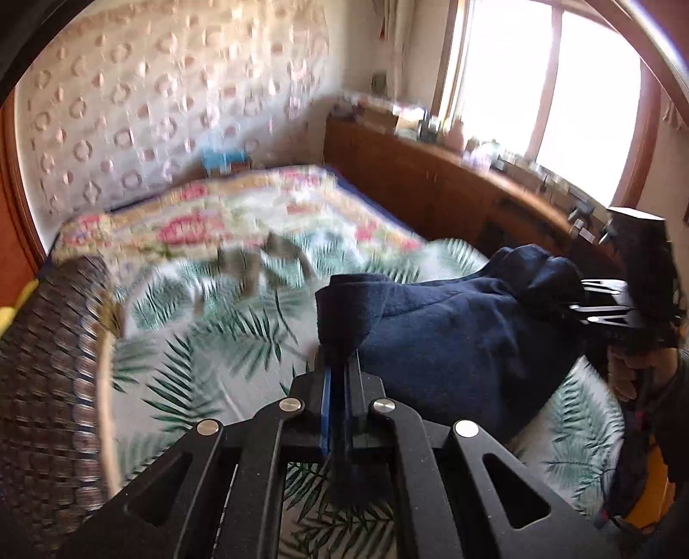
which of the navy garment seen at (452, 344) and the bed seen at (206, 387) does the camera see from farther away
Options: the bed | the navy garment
the bed
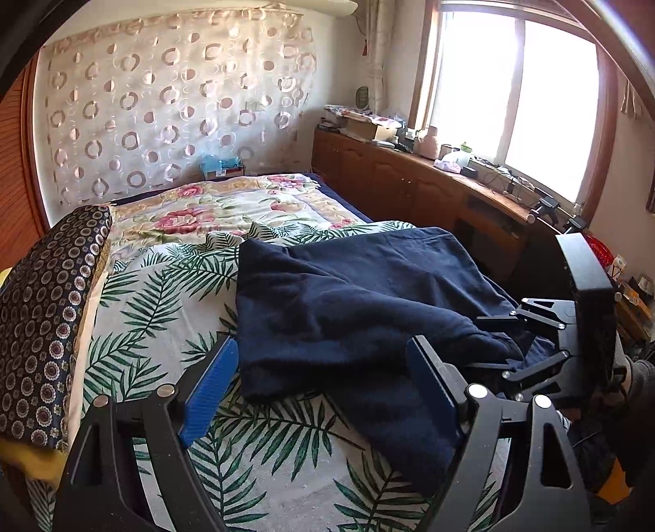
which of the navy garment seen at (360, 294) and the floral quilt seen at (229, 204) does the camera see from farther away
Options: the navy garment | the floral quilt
the floral quilt
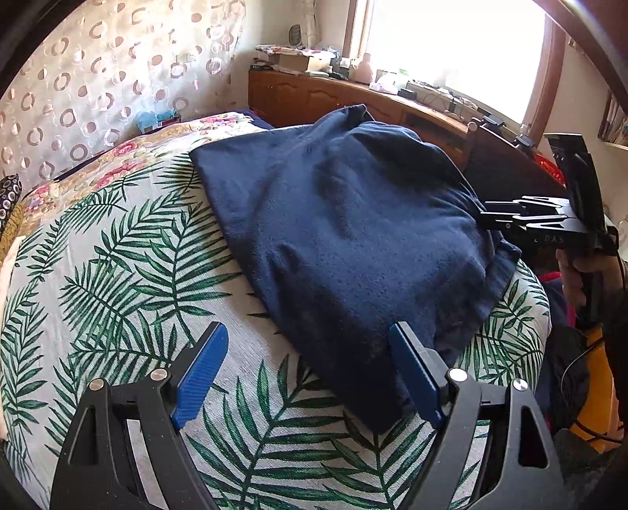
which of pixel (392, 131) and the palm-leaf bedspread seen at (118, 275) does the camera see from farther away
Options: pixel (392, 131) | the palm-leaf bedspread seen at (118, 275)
pixel (392, 131)
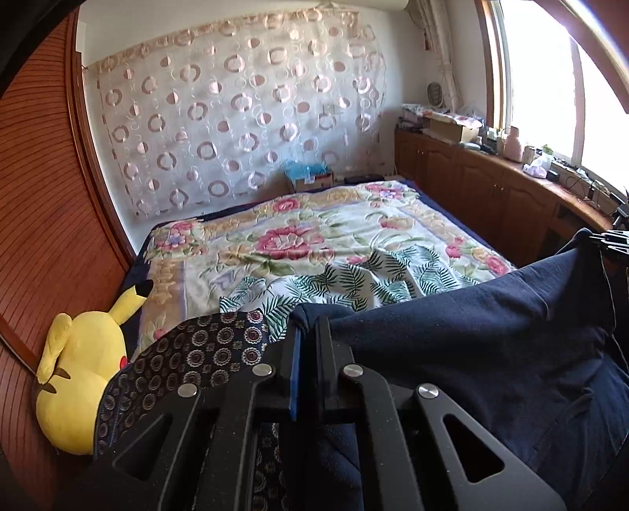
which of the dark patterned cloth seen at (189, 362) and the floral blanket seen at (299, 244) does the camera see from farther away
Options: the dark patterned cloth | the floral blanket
the floral blanket
